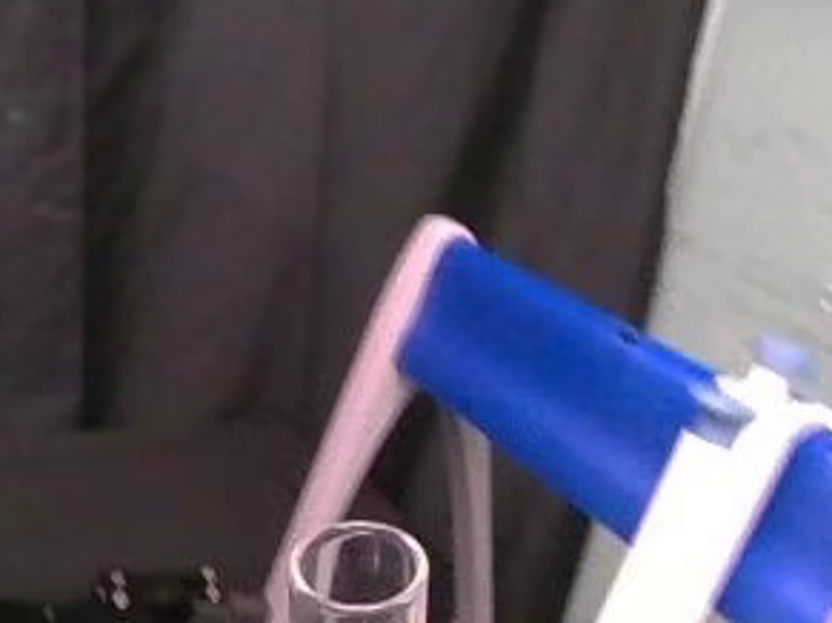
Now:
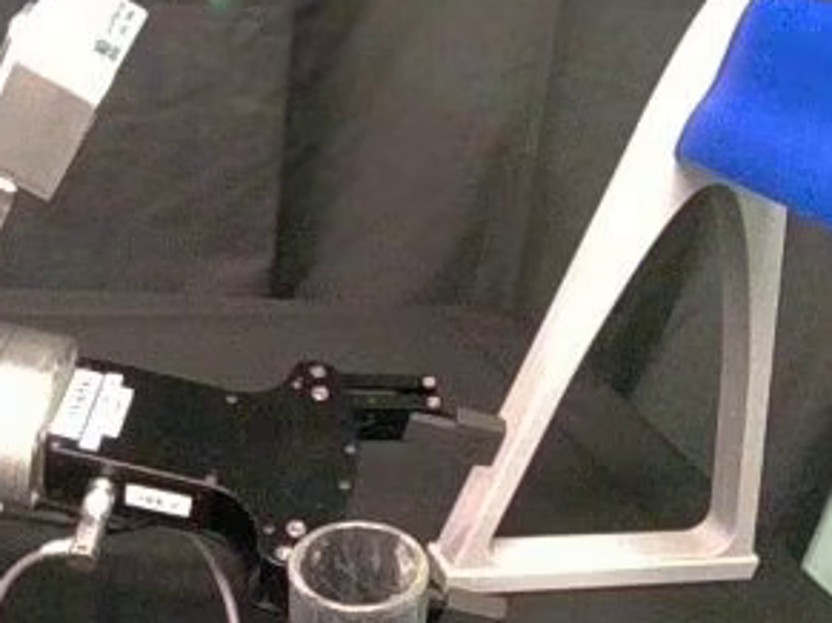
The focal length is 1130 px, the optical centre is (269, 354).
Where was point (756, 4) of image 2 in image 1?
[445, 249]
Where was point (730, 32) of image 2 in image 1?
[427, 272]
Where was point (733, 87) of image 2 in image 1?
[431, 318]
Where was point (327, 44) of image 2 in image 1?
[117, 210]
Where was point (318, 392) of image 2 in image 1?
[120, 599]
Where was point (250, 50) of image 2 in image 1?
[48, 221]
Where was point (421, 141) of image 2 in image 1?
[207, 286]
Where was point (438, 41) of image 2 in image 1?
[216, 202]
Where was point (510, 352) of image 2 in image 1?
[297, 469]
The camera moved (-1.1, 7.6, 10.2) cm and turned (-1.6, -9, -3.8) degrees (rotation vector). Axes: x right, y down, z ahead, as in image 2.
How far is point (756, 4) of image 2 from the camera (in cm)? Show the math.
Match in image 1: (445, 249)
Lens distortion: small
Corrected for the turn = (445, 249) rotated by (1.6, 9, 3.8) degrees = (642, 231)
Shift in y = 231 - 4 = 227 px
Pixels from centre = 231 - 354 = -123 px
Depth = (focal length * move down - pixels from centre * move ahead) / shift = (1130 * 7.6 - (-123) * 10.2) / 227 = (8588 - (-1254.6)) / 227 = 9842.6 / 227 = 43.4 cm
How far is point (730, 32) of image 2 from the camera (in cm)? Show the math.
Match in image 1: (427, 272)
Lens distortion: small
Corrected for the turn = (427, 272) rotated by (1.6, 9, 3.8) degrees = (621, 254)
Shift in y = 254 - 32 = 222 px
Pixels from centre = 254 - 354 = -100 px
Depth = (focal length * move down - pixels from centre * move ahead) / shift = (1130 * 7.6 - (-100) * 10.2) / 222 = (8588 - (-1020)) / 222 = 9608 / 222 = 43.3 cm
